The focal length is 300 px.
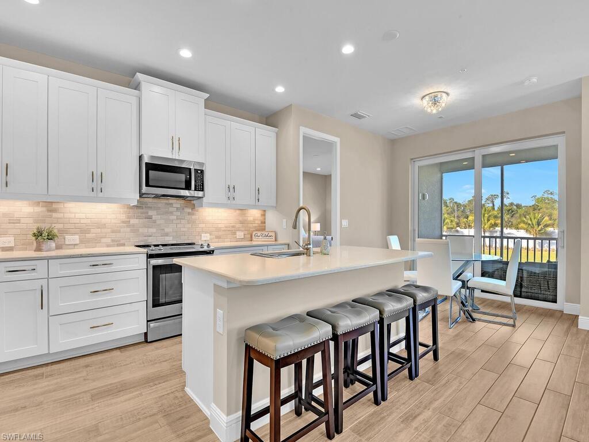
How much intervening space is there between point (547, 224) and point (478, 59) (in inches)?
108

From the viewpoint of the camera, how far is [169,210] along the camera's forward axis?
3850 millimetres

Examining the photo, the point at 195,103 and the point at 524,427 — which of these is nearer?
the point at 524,427

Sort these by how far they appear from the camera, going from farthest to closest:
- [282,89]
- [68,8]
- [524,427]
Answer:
[282,89] > [68,8] > [524,427]

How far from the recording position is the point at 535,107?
166 inches

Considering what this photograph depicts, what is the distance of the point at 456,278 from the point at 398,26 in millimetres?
3170

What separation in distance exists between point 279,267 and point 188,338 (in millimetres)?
909

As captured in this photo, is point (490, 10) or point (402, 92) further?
point (402, 92)

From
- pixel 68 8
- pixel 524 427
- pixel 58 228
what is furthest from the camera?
pixel 58 228

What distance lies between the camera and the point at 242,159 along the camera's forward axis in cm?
419

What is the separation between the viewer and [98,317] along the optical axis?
9.29 ft

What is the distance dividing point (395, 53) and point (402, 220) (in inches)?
137

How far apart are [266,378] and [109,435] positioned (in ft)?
3.12

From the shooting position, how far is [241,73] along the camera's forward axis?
3365 mm

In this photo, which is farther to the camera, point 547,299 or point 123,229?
point 547,299

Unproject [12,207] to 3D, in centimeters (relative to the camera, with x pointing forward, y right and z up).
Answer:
(286, -273, 13)

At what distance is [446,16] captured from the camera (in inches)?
94.7

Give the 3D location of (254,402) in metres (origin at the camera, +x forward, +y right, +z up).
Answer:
(1.81, -0.25, -1.11)

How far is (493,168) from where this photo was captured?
15.6 feet

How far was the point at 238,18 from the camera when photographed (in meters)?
2.45

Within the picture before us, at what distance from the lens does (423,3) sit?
7.42 feet

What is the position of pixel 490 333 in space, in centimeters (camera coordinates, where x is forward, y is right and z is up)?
(334, 222, -127)

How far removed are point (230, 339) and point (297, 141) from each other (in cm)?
317
